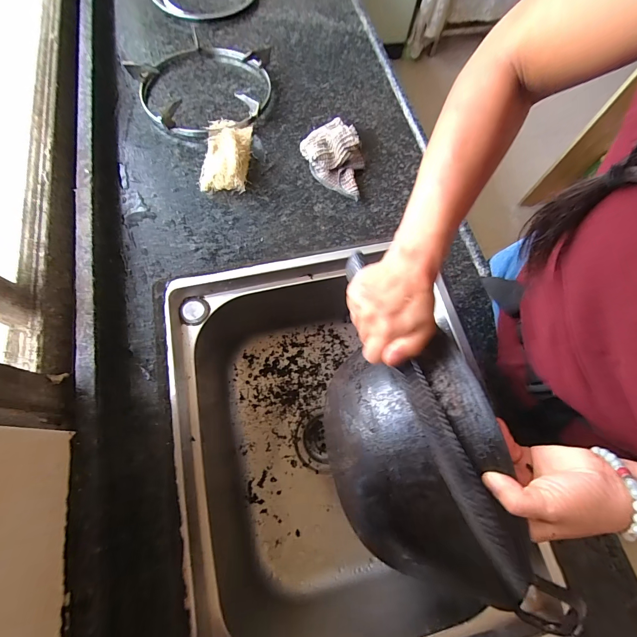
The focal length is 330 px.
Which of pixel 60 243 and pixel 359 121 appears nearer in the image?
pixel 60 243

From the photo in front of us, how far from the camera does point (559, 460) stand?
27.6cm

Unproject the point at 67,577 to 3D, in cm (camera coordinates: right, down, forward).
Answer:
(-22.1, 22.8, 29.1)

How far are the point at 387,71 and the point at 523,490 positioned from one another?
0.72 metres

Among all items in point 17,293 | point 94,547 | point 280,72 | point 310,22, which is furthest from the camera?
point 310,22

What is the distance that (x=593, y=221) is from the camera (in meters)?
0.22

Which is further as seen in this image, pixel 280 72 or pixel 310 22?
pixel 310 22

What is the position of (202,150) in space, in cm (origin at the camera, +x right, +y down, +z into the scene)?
(-19.1, -27.6, 54.3)

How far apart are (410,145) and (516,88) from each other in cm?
30.4

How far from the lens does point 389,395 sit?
0.33 m

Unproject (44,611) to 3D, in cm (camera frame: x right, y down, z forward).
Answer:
(-21.9, 23.4, 26.4)

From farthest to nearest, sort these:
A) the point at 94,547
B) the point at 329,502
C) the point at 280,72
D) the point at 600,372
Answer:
the point at 280,72 > the point at 329,502 > the point at 94,547 > the point at 600,372

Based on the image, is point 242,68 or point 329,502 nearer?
point 329,502

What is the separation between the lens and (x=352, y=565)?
19.74 inches

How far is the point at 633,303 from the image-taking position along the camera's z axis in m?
0.21

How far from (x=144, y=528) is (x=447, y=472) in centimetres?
31.0

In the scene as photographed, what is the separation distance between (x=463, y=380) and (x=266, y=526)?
40.8 centimetres

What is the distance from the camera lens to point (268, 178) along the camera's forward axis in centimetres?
53.3

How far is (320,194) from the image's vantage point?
52.4cm

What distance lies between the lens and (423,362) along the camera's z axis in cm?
33.0

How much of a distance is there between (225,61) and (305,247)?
1.466 feet

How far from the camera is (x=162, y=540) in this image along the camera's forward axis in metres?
0.35

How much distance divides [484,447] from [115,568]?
0.36 meters
